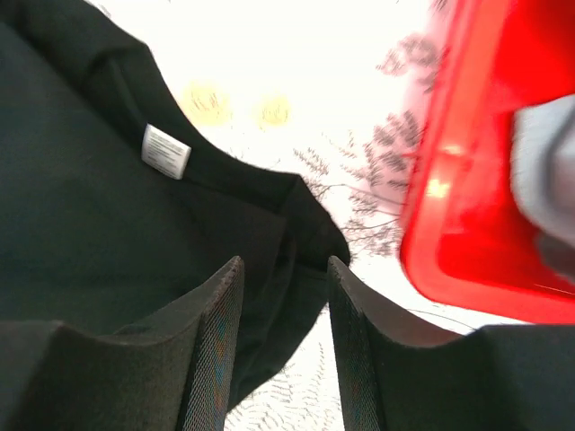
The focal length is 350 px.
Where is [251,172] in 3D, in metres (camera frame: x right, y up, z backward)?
(-0.023, 0.029, -0.218)

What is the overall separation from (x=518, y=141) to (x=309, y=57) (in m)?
0.132

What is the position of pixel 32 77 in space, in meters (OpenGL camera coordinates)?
(-0.138, 0.077, -0.189)

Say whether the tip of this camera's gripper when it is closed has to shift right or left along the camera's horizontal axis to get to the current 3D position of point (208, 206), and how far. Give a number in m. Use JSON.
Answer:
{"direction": "left", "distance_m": 0.047}

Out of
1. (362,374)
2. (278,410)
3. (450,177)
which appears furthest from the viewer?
(278,410)

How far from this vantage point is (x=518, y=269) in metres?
0.204

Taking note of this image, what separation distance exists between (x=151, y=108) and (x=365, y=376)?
198 millimetres

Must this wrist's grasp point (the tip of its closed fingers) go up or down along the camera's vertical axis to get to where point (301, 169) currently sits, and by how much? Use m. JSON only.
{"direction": "up", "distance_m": 0.050}

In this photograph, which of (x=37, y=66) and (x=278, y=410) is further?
(x=278, y=410)

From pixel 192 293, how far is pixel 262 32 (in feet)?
0.557

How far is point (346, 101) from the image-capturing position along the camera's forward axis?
213 millimetres

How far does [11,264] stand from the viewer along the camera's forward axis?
197 mm

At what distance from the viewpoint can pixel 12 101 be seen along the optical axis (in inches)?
7.38

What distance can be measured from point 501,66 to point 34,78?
0.263 meters

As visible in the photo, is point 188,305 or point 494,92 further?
point 494,92

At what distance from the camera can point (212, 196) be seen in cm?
21.8

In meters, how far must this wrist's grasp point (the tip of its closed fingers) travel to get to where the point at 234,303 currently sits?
0.032

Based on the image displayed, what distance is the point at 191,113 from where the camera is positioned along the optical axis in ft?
0.711

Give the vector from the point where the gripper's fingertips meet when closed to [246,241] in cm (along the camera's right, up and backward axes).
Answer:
(-2.4, 0.6, -6.7)

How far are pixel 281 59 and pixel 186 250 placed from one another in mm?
127

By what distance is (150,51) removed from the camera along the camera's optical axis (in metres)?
0.211

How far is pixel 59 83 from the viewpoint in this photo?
0.195 m

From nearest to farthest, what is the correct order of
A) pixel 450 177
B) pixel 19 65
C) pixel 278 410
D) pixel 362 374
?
pixel 362 374 < pixel 450 177 < pixel 19 65 < pixel 278 410

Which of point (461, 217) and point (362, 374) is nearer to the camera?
point (362, 374)

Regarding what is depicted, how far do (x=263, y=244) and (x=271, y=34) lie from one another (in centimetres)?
12.5

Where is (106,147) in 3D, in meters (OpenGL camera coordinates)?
(-0.104, 0.041, -0.201)

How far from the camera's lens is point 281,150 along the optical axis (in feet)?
0.717
